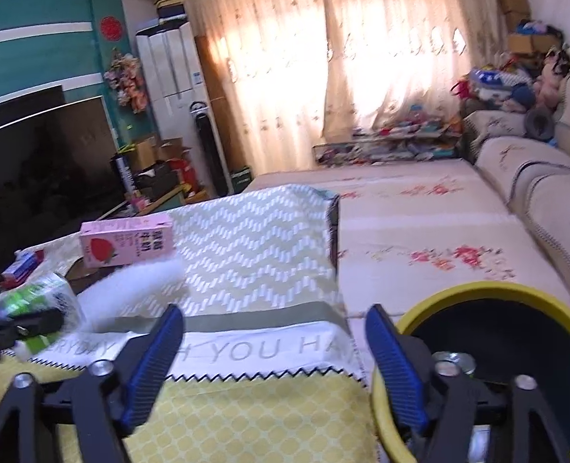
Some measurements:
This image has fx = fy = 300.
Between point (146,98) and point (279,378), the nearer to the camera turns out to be point (279,378).
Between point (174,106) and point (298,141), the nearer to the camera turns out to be point (174,106).
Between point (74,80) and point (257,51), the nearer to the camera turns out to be point (74,80).
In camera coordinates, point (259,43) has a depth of 7.8 feet.
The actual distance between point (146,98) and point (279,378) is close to 8.8 feet.
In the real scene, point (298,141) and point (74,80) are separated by 6.9 feet, point to point.
